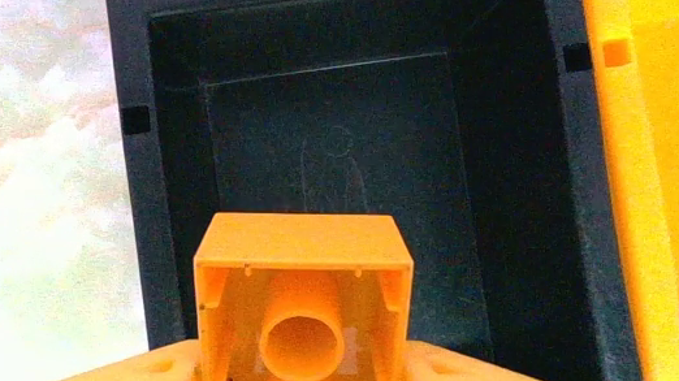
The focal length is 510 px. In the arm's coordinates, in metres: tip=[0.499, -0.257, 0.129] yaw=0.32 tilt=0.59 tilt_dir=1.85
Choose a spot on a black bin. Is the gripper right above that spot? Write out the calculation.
Black bin: at (133, 163)
Spot straight below the gripper: (301, 333)
Gap right in the picture ≈ -0.041 m
Gap up in the picture ≈ 0.035 m
Picture right, in the arm's axes = (cos(yaw), sin(yaw)) = (cos(0.32), sin(0.32)) = (0.949, 0.315)
Picture up, in the arm's axes = (-sin(yaw), cos(yaw)) = (-0.315, 0.949)
Move = gap right * picture right + gap up * picture up = -0.041 * (0.949, 0.315) + 0.035 * (-0.315, 0.949) = (-0.050, 0.020) m
Goal = tip + move = (0.499, -0.257) + (-0.050, 0.020) = (0.449, -0.237) m
Length of the move = sqrt((-0.050)^2 + 0.020^2) = 0.054 m
Lined up (within 0.02 m)? 0.054 >= 0.02, so no
